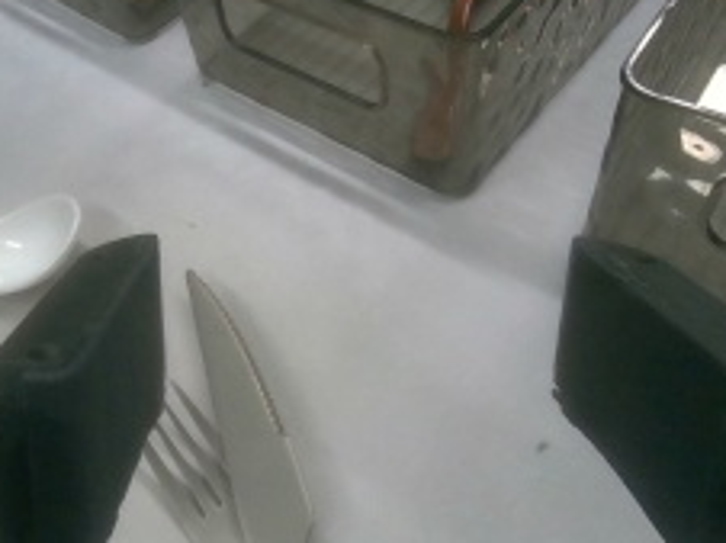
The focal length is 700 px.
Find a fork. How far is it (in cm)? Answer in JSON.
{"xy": [187, 467], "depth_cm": 21.9}
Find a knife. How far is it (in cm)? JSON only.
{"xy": [258, 451], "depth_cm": 20.5}
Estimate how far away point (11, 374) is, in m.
0.068
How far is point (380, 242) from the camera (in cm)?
26.4
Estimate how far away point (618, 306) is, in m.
0.085
